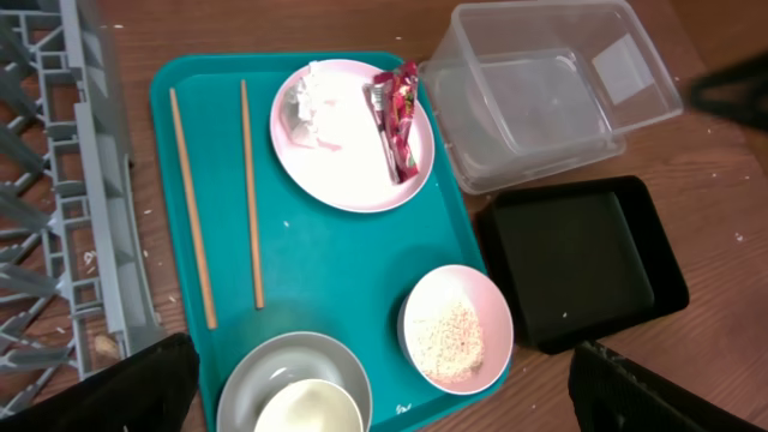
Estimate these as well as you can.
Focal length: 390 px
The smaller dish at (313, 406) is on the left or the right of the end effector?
left
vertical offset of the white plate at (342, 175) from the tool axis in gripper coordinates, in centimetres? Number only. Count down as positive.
7.4
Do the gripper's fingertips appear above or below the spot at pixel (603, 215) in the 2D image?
below
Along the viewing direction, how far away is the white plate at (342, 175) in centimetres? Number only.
42.3
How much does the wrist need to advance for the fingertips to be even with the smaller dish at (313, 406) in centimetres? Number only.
11.4
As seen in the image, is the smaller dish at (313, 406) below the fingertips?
yes
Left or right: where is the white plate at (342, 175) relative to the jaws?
left
